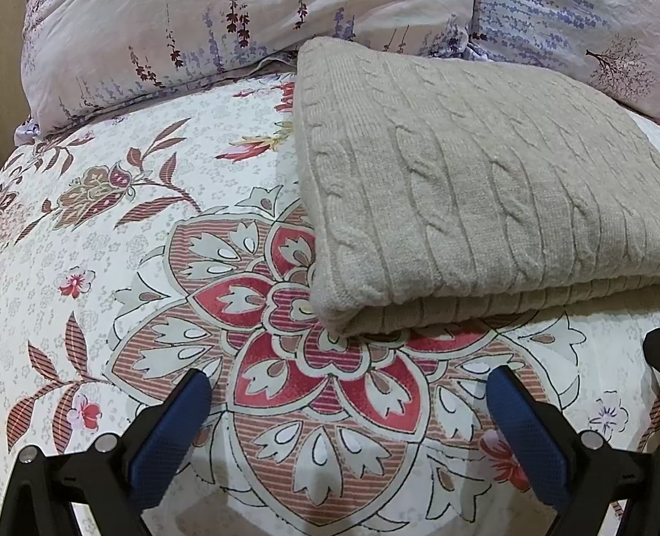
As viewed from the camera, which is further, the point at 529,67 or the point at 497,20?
the point at 497,20

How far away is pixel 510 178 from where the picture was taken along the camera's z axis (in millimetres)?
96

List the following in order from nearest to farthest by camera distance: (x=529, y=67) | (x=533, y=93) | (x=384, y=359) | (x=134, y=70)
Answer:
(x=384, y=359) < (x=533, y=93) < (x=529, y=67) < (x=134, y=70)

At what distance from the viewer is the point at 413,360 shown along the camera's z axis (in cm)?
11.2

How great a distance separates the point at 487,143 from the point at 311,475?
0.425 ft

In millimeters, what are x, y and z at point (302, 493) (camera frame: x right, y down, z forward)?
(-10, 72, 87)

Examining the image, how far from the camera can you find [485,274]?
0.09 metres

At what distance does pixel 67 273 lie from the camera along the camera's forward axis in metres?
0.15

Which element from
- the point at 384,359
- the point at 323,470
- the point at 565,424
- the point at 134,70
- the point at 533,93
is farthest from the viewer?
the point at 134,70

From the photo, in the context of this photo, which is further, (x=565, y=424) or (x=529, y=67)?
(x=529, y=67)

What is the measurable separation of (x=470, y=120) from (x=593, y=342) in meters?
0.11

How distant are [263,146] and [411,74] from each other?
10.1cm

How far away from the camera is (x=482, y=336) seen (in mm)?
115

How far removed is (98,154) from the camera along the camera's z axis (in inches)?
8.97

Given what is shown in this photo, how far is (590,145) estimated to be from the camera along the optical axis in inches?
4.92

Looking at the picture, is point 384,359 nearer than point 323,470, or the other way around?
point 323,470

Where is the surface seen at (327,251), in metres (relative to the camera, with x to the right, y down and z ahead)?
(-0.001, -0.005, 0.096)

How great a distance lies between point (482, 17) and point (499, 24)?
2.1 cm

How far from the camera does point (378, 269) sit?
0.09 metres

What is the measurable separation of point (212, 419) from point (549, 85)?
0.28 m

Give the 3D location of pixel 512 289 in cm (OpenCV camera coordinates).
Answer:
(5.9, 0.7, 9.6)

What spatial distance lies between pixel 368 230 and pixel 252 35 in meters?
0.26

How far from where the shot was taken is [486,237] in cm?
9.3
